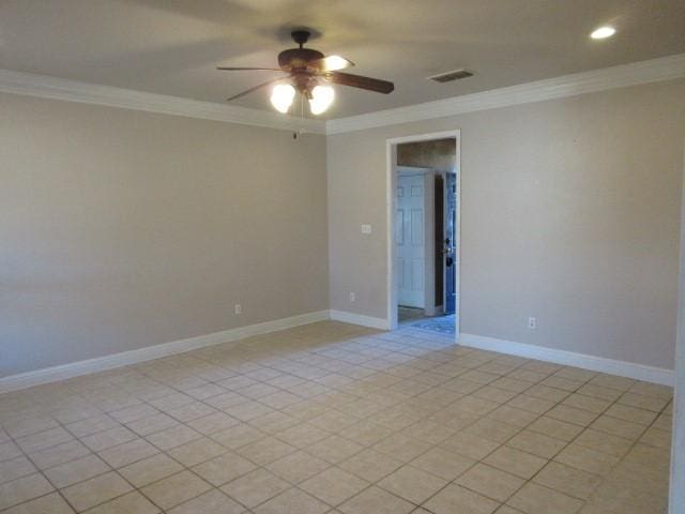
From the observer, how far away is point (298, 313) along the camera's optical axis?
625 cm

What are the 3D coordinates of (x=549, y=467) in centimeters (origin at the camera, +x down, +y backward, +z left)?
(120, -280, -118)

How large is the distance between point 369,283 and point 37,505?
425 cm

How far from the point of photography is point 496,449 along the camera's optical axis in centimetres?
302

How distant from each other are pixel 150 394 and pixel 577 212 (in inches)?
157

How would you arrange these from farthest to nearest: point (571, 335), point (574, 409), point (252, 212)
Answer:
point (252, 212), point (571, 335), point (574, 409)

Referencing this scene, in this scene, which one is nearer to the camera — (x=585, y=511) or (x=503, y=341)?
(x=585, y=511)

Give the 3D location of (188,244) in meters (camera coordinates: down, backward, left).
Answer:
(-0.13, -5.15, 1.62)

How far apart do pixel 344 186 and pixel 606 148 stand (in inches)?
122

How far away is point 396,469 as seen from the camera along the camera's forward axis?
2799mm

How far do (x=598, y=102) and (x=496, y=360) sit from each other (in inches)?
98.3

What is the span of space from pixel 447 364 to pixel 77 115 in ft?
13.3

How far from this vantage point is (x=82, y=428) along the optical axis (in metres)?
3.38

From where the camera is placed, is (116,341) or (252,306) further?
(252,306)

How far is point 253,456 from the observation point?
2.97m

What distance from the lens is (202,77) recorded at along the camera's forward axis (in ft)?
13.6

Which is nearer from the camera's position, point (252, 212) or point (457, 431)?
point (457, 431)

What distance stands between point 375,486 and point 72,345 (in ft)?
10.4

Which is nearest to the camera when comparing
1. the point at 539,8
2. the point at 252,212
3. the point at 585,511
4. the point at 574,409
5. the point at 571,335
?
the point at 585,511

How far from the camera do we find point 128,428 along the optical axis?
338 cm

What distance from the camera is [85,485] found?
268cm

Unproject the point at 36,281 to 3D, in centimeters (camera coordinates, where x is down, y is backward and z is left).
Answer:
(21, -418, 261)

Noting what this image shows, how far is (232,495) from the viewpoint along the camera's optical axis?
257 cm
